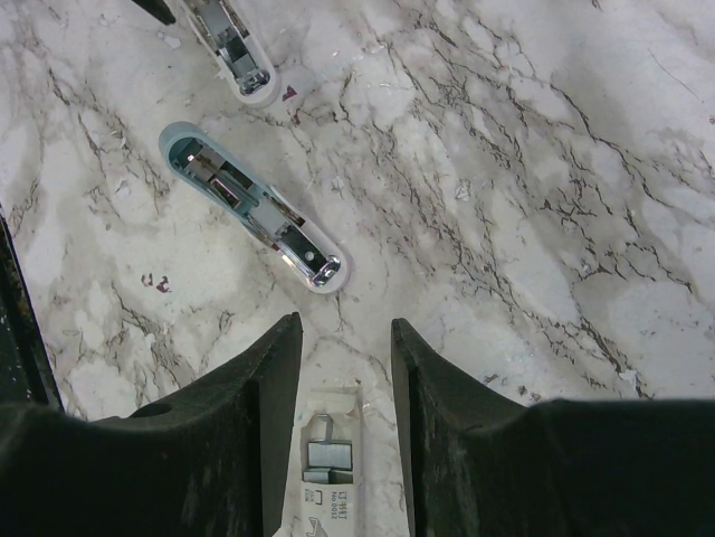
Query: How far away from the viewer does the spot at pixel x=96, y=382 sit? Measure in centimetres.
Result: That's 26.9cm.
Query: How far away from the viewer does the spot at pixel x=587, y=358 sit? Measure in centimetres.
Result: That's 21.7cm.
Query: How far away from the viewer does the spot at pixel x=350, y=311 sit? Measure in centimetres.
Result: That's 24.1cm.
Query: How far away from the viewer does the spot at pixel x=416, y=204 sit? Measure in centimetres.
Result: That's 23.7cm.
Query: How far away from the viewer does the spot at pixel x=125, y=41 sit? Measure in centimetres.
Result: That's 27.8cm.
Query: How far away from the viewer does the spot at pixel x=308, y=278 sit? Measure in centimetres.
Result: That's 23.6cm.
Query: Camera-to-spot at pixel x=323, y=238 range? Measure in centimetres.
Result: About 23.8cm.
